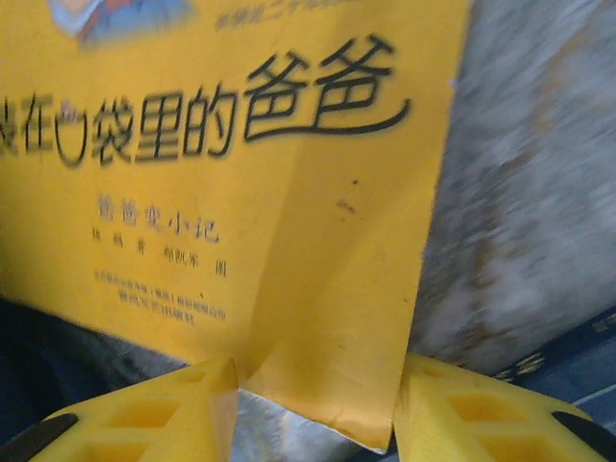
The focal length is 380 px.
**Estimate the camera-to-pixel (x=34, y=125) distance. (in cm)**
roughly 11.0 cm

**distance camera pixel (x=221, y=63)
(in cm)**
roughly 8.3 cm

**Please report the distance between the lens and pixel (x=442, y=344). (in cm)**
roughly 9.3 cm

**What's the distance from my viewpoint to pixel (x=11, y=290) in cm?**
roughly 13.2 cm

